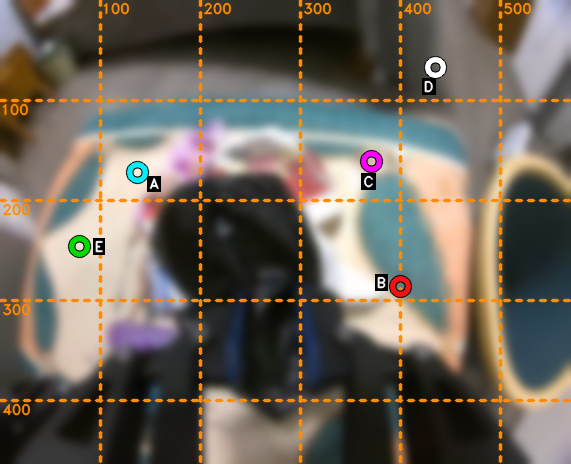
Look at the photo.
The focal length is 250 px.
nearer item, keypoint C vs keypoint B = keypoint B
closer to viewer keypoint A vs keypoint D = keypoint A
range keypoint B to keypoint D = 79.4 centimeters
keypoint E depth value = 21.6 centimeters
